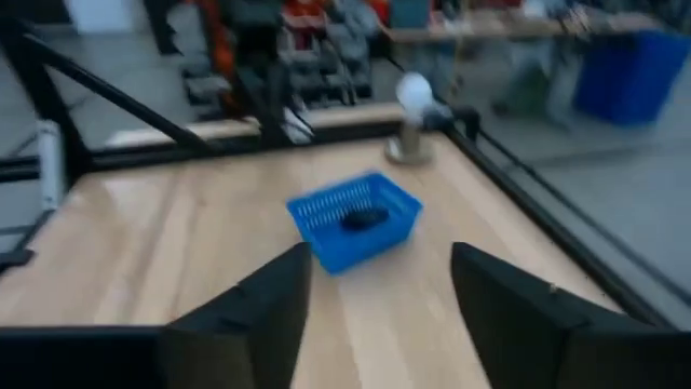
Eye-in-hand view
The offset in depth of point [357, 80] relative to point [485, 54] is -1.23 metres.
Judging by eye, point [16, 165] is 0.65 metres from the camera.
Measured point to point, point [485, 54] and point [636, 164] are 1.83 metres apart.
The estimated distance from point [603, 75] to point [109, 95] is 3.12 metres.
